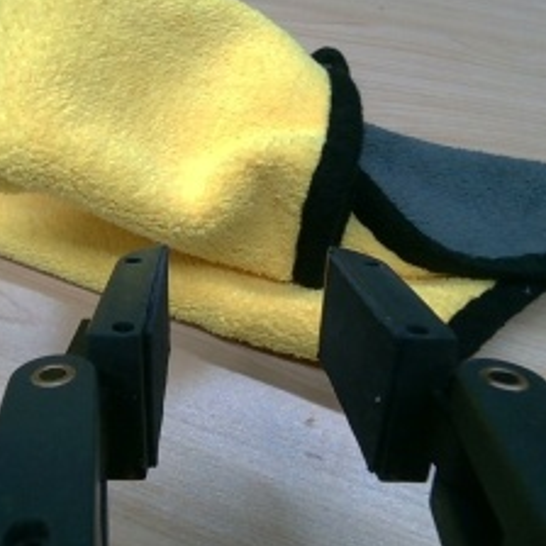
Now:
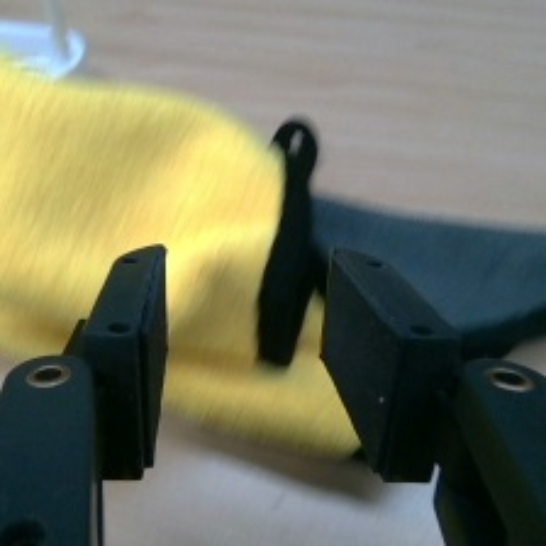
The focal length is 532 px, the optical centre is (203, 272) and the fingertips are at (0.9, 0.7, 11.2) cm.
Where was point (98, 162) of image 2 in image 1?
[138, 46]
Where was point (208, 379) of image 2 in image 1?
[241, 289]
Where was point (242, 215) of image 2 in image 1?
[288, 119]
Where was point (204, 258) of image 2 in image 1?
[248, 159]
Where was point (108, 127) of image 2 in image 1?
[150, 9]
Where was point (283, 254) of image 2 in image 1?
[330, 167]
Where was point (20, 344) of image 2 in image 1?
[37, 247]
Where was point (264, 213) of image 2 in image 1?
[311, 119]
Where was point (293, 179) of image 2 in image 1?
[338, 94]
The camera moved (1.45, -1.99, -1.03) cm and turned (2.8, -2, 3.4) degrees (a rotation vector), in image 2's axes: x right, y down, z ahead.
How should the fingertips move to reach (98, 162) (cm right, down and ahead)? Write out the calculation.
Match in image 1: (138, 46)
Lens distortion: small
Corrected for the turn = (138, 46) rotated by (-2.8, 2, -3.4) degrees = (146, 80)
Parallax in y = 80 − 162 = -82 px
Pixels from centre = 80 − 272 = -192 px
Depth = (focal length × move down − pixels from centre × move ahead) / parallax = (532 × (-1.99) − (-192) × (-1.03)) / (-82) = (-1058.68 − 197.76) / (-82) = -1256.44 / (-82) = 15.3 cm
Right of the camera = (x − centre x) × depth / focal length = (98 − 203) × 15.3 / 532 = -3.0 cm
Down from the camera = (y − centre y) × depth / focal length = (162 − 272) × 15.3 / 532 = -3.2 cm
Offset = (right, down, depth) − fingertips = (-3.0, -3.2, 15.3) − (0.9, 0.7, 11.2) = (-3.9, -3.9, 4.1) cm
Between the fingers? no
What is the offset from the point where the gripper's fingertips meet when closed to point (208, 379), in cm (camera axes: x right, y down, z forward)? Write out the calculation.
Match in image 1: (241, 289)
Lens distortion: small
Corrected for the turn = (241, 289) rotated by (-2.8, 2, -3.4) degrees = (262, 312)
Parallax in y = 312 − 379 = -67 px
Pixels from centre = 312 − 272 = 40 px
Depth = (focal length × move down − pixels from centre × move ahead) / parallax = (532 × (-1.99) − 40 × (-1.03)) / (-67) = (-1058.68 − (-41.2)) / (-67) = -1017.48 / (-67) = 15.2 cm
Right of the camera = (x − centre x) × depth / focal length = (208 − 203) × 15.2 / 532 = 0.1 cm
Down from the camera = (y − centre y) × depth / focal length = (379 − 272) × 15.2 / 532 = 3.1 cm
Offset = (right, down, depth) − fingertips = (0.1, 3.1, 15.2) − (0.9, 0.7, 11.2) = (-0.8, 2.4, 4.0) cm
Between the fingers? no
